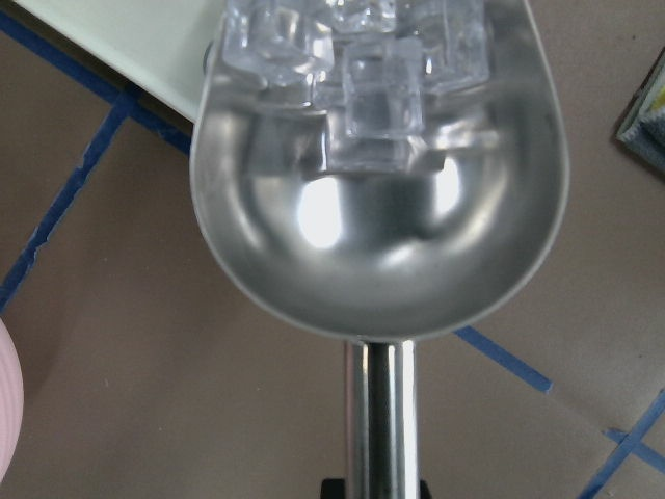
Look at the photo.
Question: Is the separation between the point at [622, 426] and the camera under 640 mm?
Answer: yep

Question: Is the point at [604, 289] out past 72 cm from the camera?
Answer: nope

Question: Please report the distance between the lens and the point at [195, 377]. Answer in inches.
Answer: 12.1 in

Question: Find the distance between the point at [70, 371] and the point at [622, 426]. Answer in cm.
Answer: 36.7 cm

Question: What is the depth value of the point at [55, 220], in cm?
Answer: 29.2 cm

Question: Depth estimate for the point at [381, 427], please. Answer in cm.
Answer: 10.8 cm

